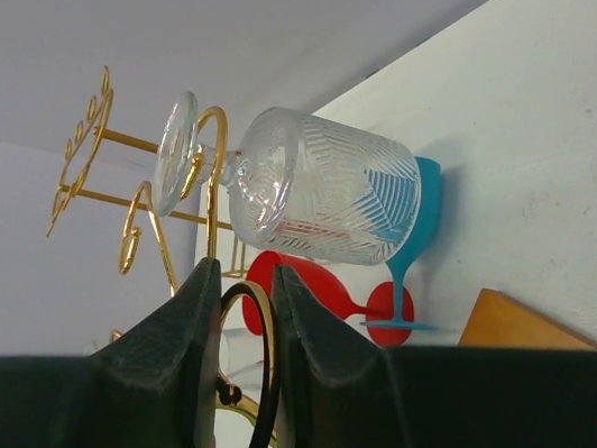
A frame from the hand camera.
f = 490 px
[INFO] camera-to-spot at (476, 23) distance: 53.7 centimetres
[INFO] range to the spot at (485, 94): 51.1 centimetres
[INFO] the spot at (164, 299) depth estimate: 103.8 centimetres
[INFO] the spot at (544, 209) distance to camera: 43.8 centimetres
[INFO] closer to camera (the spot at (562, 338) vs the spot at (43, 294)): the spot at (562, 338)
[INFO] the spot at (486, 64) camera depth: 51.8 centimetres
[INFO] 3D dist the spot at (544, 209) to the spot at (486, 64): 17.4 centimetres
